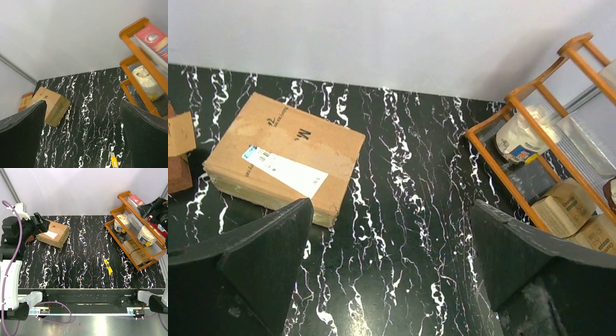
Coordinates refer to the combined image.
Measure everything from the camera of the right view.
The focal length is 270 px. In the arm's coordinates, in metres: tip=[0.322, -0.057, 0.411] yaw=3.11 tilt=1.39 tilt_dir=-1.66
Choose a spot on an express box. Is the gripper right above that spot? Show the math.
Express box: pixel (283, 158)
Where the gripper would land: (320, 287)
Offset right in the image ≈ -0.095 m
Offset up in the image ≈ 0.183 m
Image right, in the arm's axes = (cos(yaw), sin(yaw)) = (cos(3.11), sin(3.11)) = (-1.000, 0.032)
Image up, in the arm's axes = (-sin(yaw), cos(yaw)) = (-0.032, -1.000)
Move = offset right × image right + offset up × image up = -0.095 × (-1.000, 0.032) + 0.183 × (-0.032, -1.000) = (0.089, -0.186) m
Goal = tip + move = (0.322, -0.057) + (0.089, -0.186) = (0.411, -0.243) m
Distance to move = √(0.089² + (-0.186)²) = 0.206 m
Lined up (within 0.02 m)? 0.206 ≥ 0.02, so no
